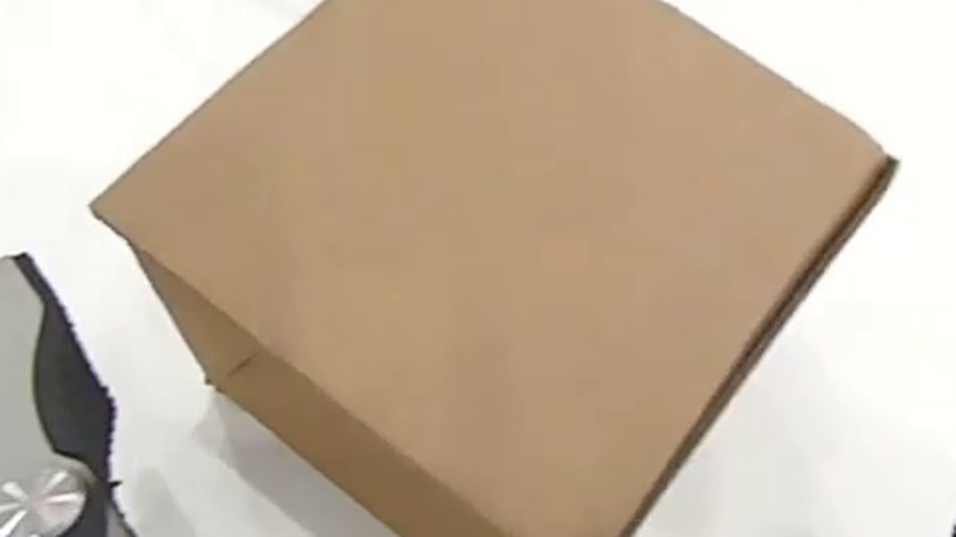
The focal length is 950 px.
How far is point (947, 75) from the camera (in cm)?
25.1
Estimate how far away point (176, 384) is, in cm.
19.4
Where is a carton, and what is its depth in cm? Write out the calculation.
Pixel: (504, 264)
Opposite edges: (280, 40), (719, 413)
Span in pixels = sqrt((719 - 280)^2 + (413 - 40)^2) = 576 px
True span ≈ 8.3 cm
Depth = focal length * true span / span in pixels = 950 * 8.3 / 576 = 13.7 cm
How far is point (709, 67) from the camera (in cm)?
14.4
